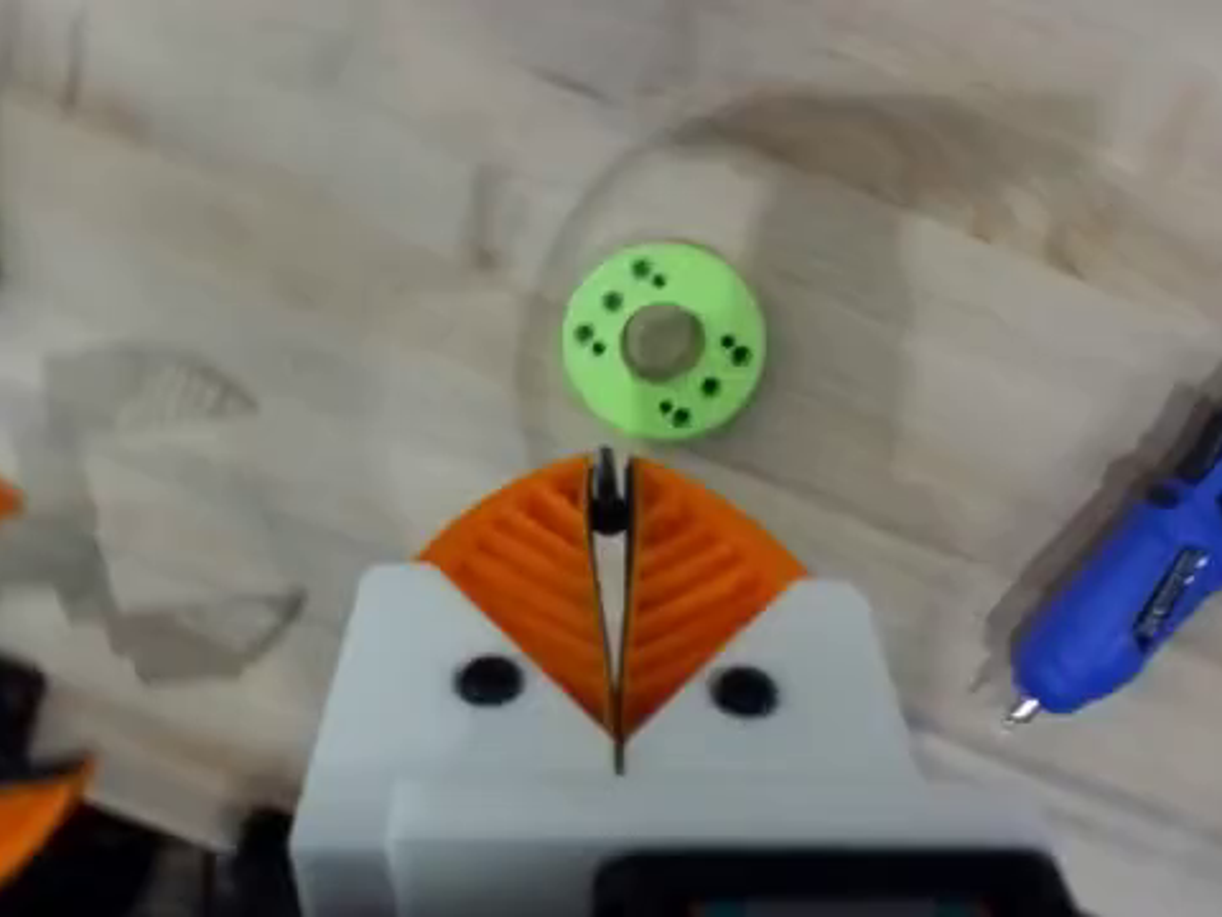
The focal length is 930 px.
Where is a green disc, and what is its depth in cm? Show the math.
Position in the image: (665, 319)
Endpoints: (563, 341), (765, 341)
Apparent size = 765 - 563 = 202 px
True size ≈ 8.8 cm
Distance = focal length * true size / apparent size = 930 * 8.8 / 202 = 40.5 cm
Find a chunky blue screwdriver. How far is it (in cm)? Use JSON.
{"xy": [1174, 551], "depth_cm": 39.4}
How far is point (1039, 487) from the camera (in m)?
0.432
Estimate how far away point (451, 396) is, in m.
0.441
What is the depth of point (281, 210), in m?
0.425
